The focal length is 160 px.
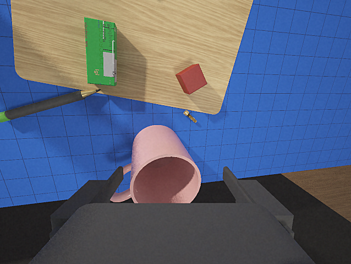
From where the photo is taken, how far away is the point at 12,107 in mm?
200

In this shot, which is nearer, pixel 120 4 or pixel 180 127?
pixel 120 4

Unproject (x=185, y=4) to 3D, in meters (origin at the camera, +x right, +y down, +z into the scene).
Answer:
(0.013, -0.159, 0.204)

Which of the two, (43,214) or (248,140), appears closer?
(248,140)

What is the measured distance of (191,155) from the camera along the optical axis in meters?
0.279

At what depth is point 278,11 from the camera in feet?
0.760

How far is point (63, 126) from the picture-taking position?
0.220 metres

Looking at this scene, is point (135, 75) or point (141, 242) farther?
point (135, 75)

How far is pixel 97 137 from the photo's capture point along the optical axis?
0.235 m

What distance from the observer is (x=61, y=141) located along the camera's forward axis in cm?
22.6

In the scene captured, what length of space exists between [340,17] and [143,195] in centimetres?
39.5

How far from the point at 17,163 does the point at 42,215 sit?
518mm

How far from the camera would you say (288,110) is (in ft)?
0.960

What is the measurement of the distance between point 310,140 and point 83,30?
0.427 meters

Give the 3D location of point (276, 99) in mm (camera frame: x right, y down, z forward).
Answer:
(174, -56, 279)

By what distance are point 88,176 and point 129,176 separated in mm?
61

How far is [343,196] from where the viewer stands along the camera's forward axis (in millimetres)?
1933
